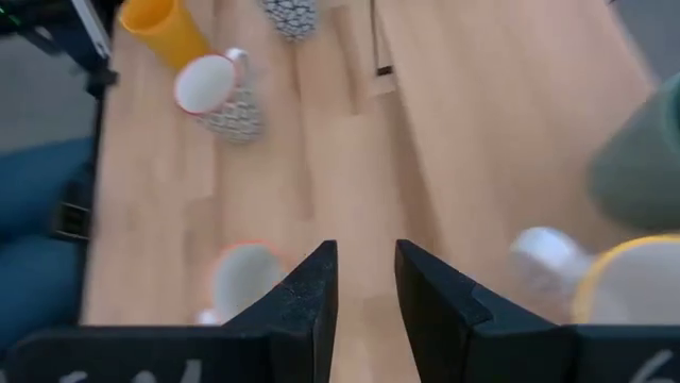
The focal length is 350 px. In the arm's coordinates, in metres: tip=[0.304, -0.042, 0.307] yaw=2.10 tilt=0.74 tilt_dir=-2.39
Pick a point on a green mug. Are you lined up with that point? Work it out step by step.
Green mug: at (633, 182)
Where the gripper would land, going straight down: (397, 303)
Gap right in the picture ≈ 0.157 m
Gap up in the picture ≈ 0.061 m
Picture right, in the arm's axes = (cos(yaw), sin(yaw)) = (cos(2.10), sin(2.10)) = (-0.505, 0.863)
Picture up, in the arm's axes = (-sin(yaw), cos(yaw)) = (-0.863, -0.505)
Move = gap right · picture right + gap up · picture up = 0.157 · (-0.505, 0.863) + 0.061 · (-0.863, -0.505) = (-0.132, 0.105) m
Target = tip + move = (0.304, -0.042) + (-0.132, 0.105) = (0.172, 0.063) m
Length of the move = √((-0.132)² + 0.105²) = 0.169 m
Lined up (within 0.02 m)? 0.169 ≥ 0.02, so no
